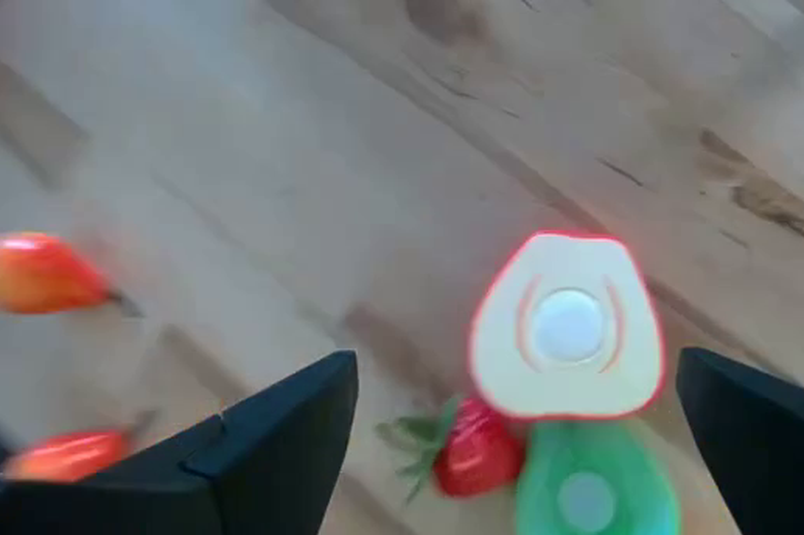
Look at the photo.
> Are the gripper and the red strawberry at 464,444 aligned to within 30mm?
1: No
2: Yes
1
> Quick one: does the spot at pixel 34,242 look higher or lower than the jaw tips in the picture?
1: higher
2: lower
1
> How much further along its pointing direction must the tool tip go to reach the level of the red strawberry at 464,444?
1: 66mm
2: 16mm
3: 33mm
3
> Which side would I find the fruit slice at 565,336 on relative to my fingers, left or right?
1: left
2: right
2
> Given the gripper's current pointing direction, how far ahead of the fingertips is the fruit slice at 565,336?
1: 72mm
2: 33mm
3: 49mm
2
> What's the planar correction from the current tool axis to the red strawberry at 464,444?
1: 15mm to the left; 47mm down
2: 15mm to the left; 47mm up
1
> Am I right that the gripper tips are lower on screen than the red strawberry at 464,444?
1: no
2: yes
1
